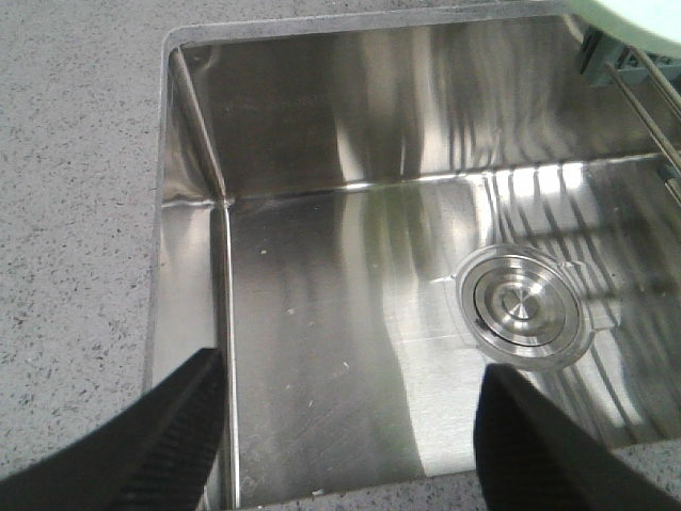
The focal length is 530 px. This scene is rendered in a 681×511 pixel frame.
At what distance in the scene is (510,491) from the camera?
3.78 inches

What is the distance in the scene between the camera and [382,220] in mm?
548

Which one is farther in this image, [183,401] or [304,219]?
[304,219]

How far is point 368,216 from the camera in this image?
54.9 centimetres

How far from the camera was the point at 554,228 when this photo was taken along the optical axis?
0.559 m

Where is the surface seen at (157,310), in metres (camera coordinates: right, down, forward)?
(-0.094, 0.028, 0.269)

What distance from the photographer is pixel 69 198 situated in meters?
0.298

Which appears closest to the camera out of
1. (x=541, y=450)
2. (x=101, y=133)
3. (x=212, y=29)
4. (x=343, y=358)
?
(x=541, y=450)

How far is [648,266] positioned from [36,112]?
560 millimetres

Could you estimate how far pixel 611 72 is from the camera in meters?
0.477

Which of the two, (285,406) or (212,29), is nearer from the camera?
(212,29)

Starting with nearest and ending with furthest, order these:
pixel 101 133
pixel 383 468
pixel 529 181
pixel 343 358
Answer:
pixel 101 133
pixel 383 468
pixel 343 358
pixel 529 181

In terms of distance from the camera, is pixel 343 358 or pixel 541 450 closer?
pixel 541 450

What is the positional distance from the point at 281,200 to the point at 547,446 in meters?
0.483

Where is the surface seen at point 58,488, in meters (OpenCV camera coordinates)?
(-0.036, 0.029, 0.067)

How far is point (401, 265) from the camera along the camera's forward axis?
52.3cm

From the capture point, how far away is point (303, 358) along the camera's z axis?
0.466 m

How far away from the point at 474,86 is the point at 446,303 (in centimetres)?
20.6

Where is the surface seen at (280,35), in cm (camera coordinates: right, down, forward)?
(-4.7, -17.3, 40.3)

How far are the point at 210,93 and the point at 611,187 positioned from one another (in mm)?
441

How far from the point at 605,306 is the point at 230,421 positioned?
1.203 feet

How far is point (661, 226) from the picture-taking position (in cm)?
56.4

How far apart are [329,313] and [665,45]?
1.098 feet
